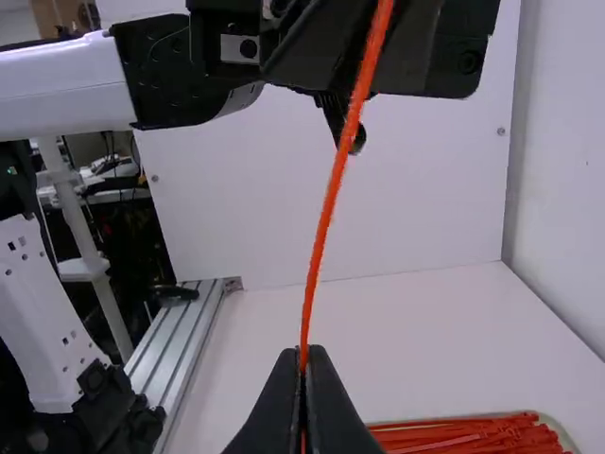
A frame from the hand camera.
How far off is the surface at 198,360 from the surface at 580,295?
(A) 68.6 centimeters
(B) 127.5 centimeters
(A) 68.6 centimeters
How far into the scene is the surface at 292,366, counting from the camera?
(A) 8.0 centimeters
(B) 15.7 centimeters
(A) 8.0 centimeters
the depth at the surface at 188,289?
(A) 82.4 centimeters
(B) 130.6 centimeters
(A) 82.4 centimeters
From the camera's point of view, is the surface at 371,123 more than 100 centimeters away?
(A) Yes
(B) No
(B) No
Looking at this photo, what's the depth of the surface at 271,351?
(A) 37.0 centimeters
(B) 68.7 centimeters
(B) 68.7 centimeters
